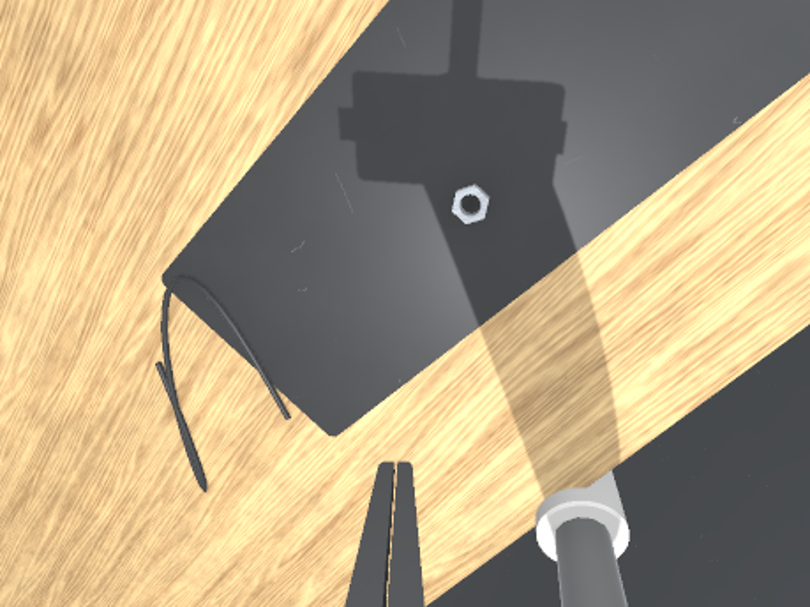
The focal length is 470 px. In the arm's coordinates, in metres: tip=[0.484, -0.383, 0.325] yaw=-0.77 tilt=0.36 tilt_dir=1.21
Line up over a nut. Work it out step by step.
Nut: pixel (463, 212)
Where the gripper would land: (472, 235)
Gap right in the picture ≈ -0.007 m
Gap up in the picture ≈ 0.021 m
Picture right, in the arm's axes = (cos(yaw), sin(yaw)) = (cos(-0.77), sin(-0.77)) = (0.718, -0.696)
Picture up, in the arm's axes = (-sin(yaw), cos(yaw)) = (0.696, 0.718)
Move = gap right × picture right + gap up × picture up = -0.007 × (0.718, -0.696) + 0.021 × (0.696, 0.718) = (0.010, 0.020) m
Goal = tip + move = (0.484, -0.383) + (0.010, 0.020) = (0.494, -0.363) m
Length of the move = √(0.010² + 0.020²) = 0.022 m
Lined up before the move (within 0.02 m)? 0.022 ≥ 0.02, so no
